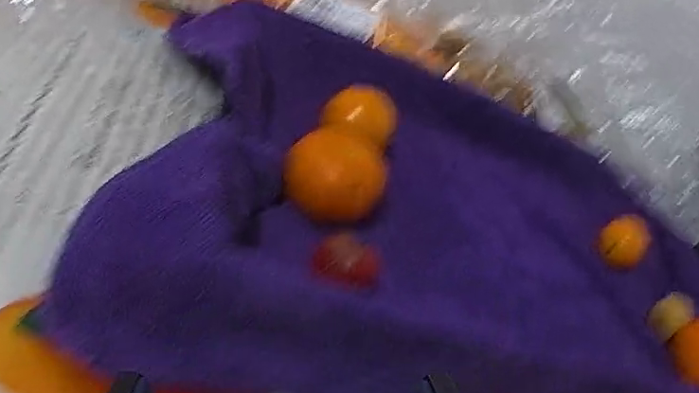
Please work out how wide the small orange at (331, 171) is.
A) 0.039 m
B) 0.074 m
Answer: A) 0.039 m
